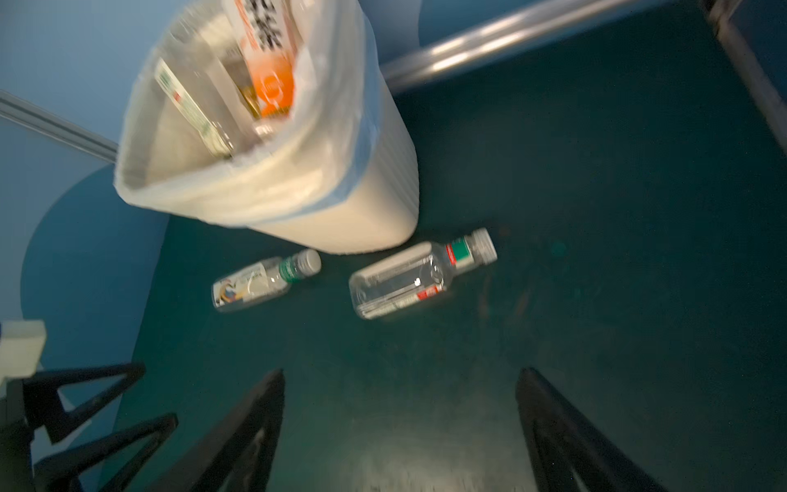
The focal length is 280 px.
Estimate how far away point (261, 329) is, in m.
0.510
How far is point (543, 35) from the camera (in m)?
0.396
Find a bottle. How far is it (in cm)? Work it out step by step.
Pixel: (416, 274)
Edge pixels: (352, 300), (491, 242)
Size in pixels = sqrt((491 - 352)^2 + (300 - 242)^2) = 151 px
Actual size: about 20.6 cm
Depth = focal length * actual size / size in pixels = 280 * 20.6 / 151 = 38.2 cm
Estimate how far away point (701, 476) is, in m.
0.255
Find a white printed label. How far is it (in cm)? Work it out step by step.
Pixel: (242, 285)
Edge pixels: (233, 273), (245, 301)
Size in pixels = sqrt((245 - 233)^2 + (301 - 273)^2) = 30 px
Actual size: about 5.0 cm
Depth = focal length * actual size / size in pixels = 280 * 5.0 / 30 = 46.7 cm
